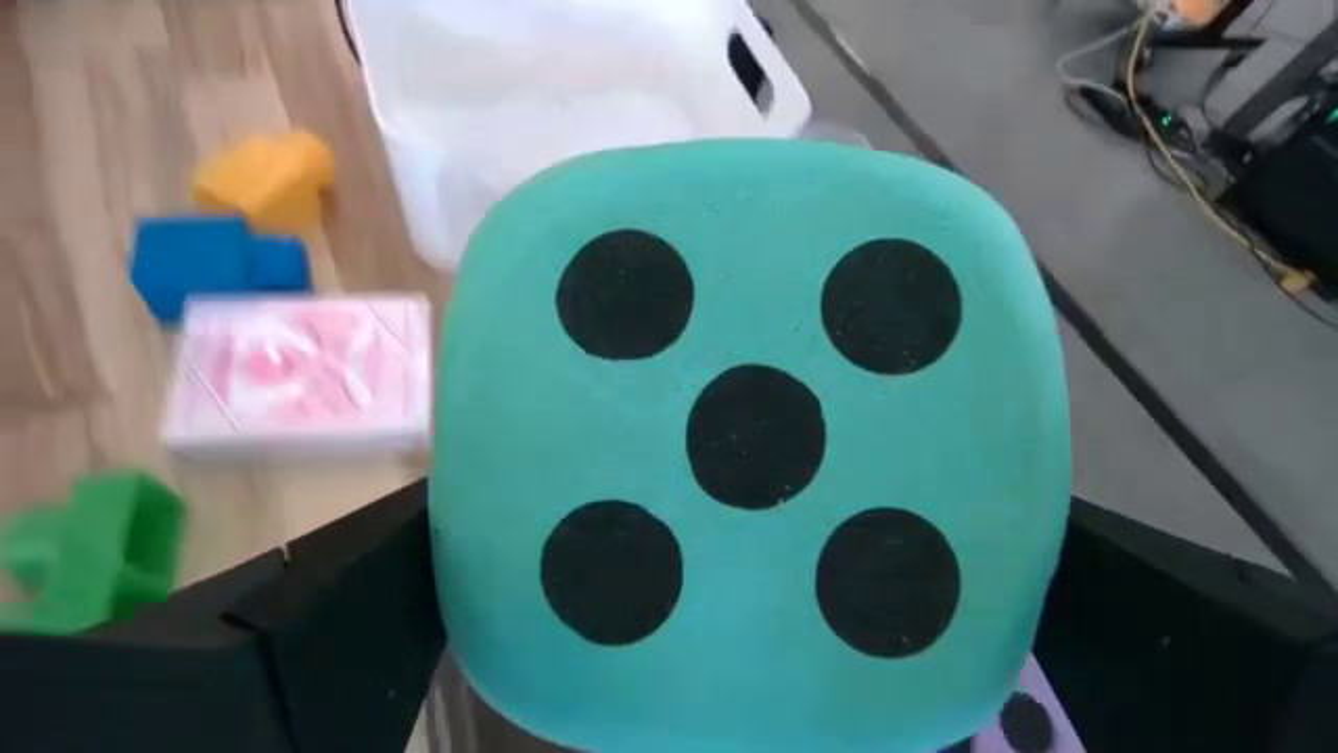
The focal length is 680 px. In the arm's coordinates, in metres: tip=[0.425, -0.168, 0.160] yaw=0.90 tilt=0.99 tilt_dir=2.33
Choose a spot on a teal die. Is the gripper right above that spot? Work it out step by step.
Teal die: pixel (747, 444)
Where the gripper would land: (736, 495)
Offset right in the image: about -0.008 m
Offset up in the image: about -0.009 m (measured in the arm's xy plane; from this camera angle, the point appears above the landing spot)
Image right, in the arm's axes = (cos(yaw), sin(yaw)) = (cos(0.90), sin(0.90)) = (0.622, 0.783)
Image up, in the arm's axes = (-sin(yaw), cos(yaw)) = (-0.783, 0.622)
Move = offset right * image right + offset up * image up = -0.008 * (0.622, 0.783) + (-0.009) * (-0.783, 0.622) = (0.002, -0.012) m
New position = tip + move = (0.425, -0.168) + (0.002, -0.012) = (0.427, -0.180) m
Distance to move = sqrt(0.002^2 + (-0.012)^2) = 0.012 m
Lined up (within 0.02 m)? 0.012 < 0.02, so yes
